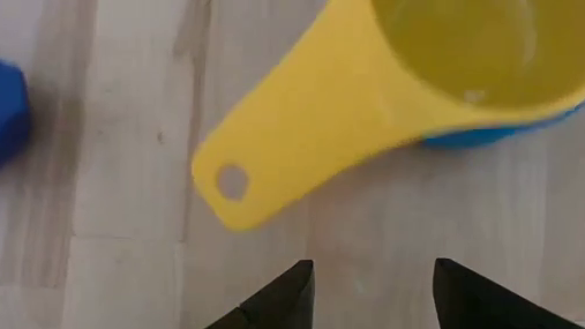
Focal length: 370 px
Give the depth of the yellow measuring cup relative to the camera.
about 9.7 cm
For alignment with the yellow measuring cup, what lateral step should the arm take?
1.2 cm left
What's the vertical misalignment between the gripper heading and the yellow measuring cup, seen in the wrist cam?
4.5 cm up
